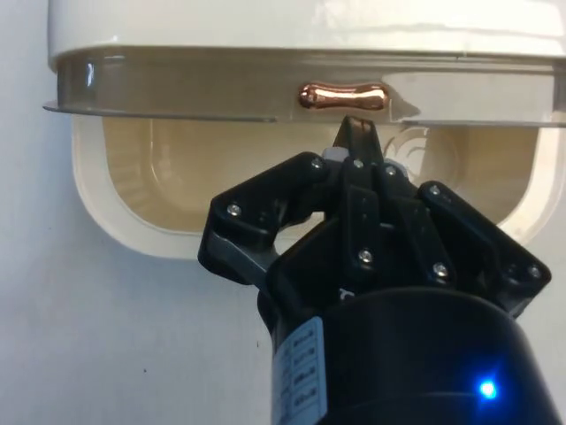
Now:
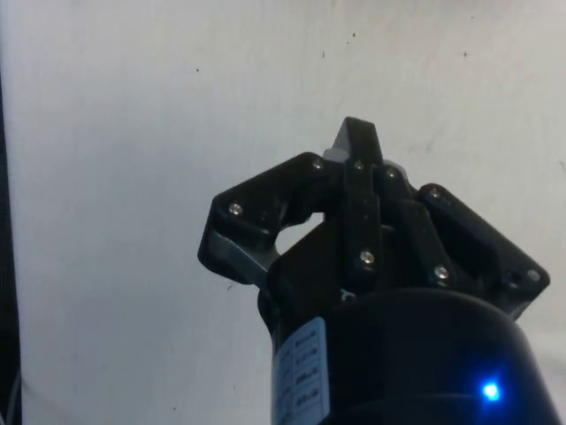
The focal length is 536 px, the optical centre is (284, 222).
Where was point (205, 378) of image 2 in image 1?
out of view
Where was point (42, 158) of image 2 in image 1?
out of view
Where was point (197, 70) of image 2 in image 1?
[154, 371]
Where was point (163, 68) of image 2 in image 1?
[123, 373]
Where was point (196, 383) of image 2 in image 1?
out of view
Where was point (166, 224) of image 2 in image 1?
out of view
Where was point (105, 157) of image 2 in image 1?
out of view
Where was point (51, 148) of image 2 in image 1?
out of view
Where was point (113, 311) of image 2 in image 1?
out of view
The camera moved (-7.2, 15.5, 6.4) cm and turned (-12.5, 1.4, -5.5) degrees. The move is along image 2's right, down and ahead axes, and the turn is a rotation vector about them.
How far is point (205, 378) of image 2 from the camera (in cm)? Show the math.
In image 1: out of view, so can't triangulate
Depth by eye ~ 60.5 cm
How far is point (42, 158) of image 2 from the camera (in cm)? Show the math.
In image 1: out of view, so can't triangulate
Depth by eye ~ 52.7 cm
